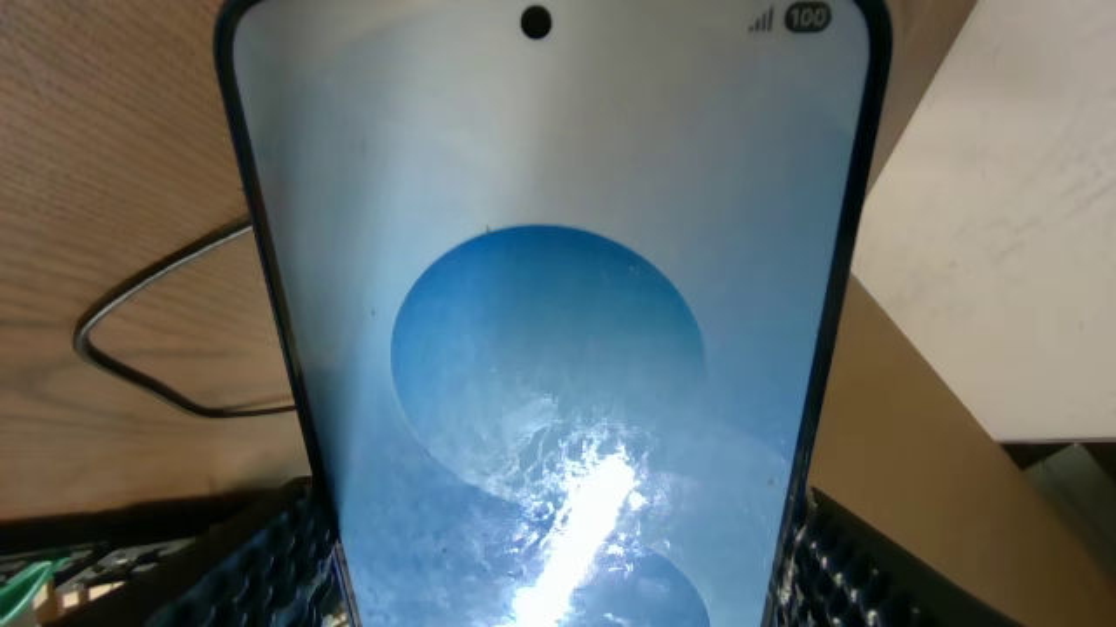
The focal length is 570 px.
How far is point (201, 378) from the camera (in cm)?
32.3
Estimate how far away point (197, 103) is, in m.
0.185
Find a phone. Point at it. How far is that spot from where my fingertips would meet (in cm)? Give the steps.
Where the fingertips would meet: pixel (557, 514), depth ≈ 9.5 cm
Phone: pixel (555, 175), depth ≈ 6.8 cm
Forward = object depth − fingertip depth = 6.8 − 9.5 = -2.7 cm
Right of the fingertips ≈ 0.0 cm
Down from the fingertips ≈ -5.0 cm
Distance = √(forward² + right² + down²) = √((-2.7)² + 0.0² + (-5.0)²) = 5.7 cm
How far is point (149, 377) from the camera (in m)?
0.297
